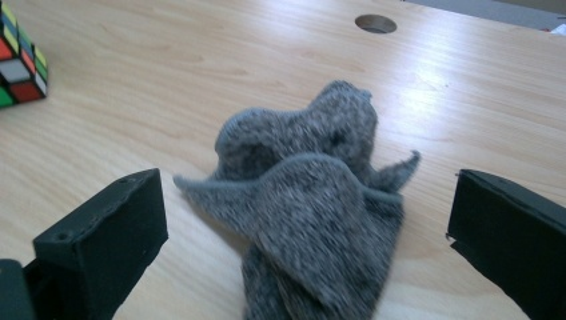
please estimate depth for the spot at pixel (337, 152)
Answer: 5.9 in
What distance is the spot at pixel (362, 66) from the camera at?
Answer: 11.2 in
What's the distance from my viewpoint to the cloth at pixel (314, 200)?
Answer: 4.9 in
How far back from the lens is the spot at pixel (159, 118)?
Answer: 9.0 in
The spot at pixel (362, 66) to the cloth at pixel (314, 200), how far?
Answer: 8.1 in
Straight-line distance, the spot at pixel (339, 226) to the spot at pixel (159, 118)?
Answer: 6.8 in
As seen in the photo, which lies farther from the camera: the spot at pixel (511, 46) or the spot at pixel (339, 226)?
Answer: The spot at pixel (511, 46)
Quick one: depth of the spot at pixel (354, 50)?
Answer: 11.9 in
